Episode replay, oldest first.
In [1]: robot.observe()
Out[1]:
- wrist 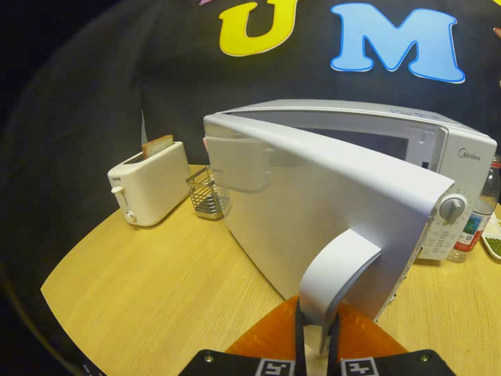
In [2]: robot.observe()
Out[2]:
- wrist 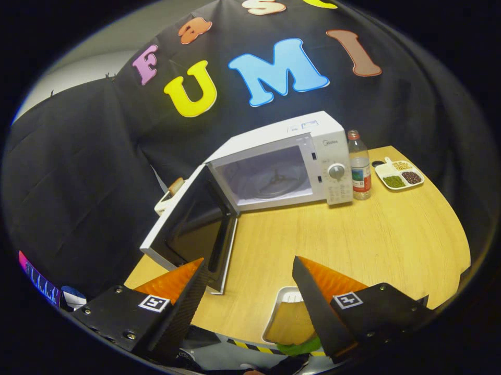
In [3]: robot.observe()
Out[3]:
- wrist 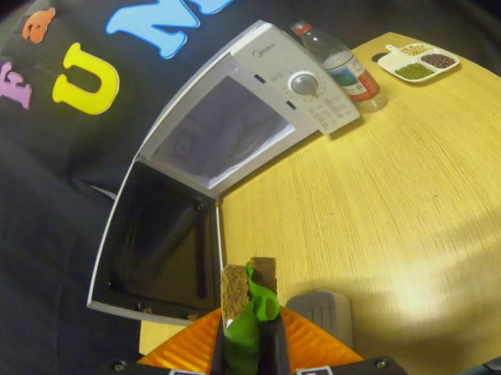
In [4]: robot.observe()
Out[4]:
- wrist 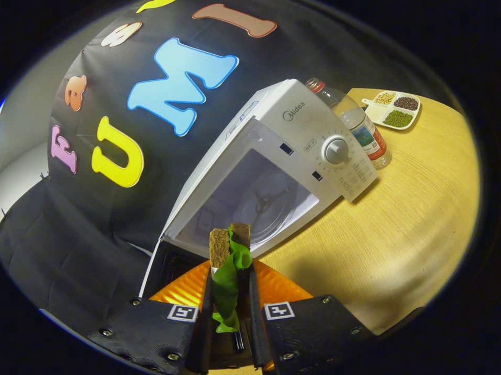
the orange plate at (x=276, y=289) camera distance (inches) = 3.4
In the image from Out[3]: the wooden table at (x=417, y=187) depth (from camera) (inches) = 9.5
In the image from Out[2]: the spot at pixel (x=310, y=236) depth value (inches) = 15.2
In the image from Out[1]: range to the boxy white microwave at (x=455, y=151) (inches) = 6.4
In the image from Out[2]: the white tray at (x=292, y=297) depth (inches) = 10.2
